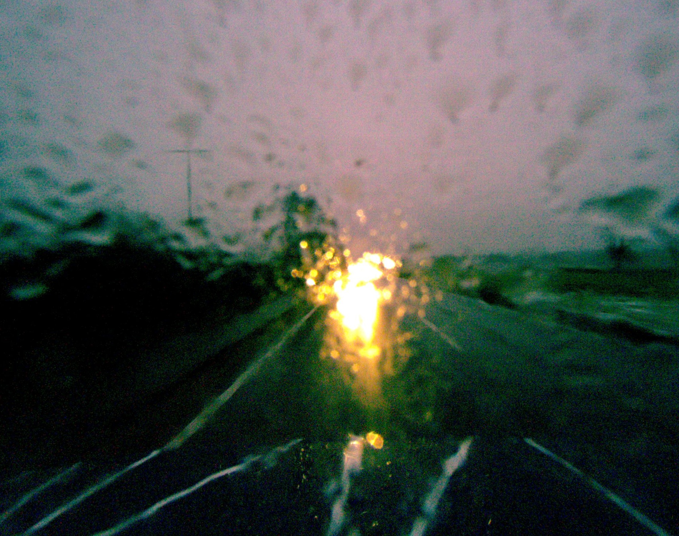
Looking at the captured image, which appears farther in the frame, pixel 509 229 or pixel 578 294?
pixel 578 294

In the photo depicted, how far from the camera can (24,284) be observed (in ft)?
22.9

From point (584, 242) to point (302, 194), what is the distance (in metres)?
65.0

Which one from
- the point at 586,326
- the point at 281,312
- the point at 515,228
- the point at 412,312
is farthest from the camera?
the point at 281,312

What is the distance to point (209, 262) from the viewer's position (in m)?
13.9

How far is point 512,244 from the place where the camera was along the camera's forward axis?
227 cm

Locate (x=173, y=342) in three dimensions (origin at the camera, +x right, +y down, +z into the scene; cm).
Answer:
(-440, 200, 918)

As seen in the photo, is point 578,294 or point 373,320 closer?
point 373,320

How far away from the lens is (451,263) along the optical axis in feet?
8.13

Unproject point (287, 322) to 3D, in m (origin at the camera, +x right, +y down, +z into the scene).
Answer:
(-1.67, 1.79, 11.03)

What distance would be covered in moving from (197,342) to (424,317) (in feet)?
21.6

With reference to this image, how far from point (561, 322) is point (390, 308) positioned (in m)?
5.70

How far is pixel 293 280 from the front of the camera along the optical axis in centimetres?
3453

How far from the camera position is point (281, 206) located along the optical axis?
5866 centimetres

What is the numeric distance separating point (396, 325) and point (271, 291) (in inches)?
616

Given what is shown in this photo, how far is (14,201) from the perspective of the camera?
2844cm

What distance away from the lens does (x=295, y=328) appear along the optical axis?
30.5 ft

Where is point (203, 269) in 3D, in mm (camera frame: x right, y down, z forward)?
(-5799, 93, 14753)

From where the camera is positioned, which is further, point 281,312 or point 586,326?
point 281,312

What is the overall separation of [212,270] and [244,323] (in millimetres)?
4725

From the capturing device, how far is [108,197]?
130 feet

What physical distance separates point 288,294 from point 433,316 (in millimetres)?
14570

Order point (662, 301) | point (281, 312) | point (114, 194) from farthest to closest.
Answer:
point (114, 194)
point (662, 301)
point (281, 312)
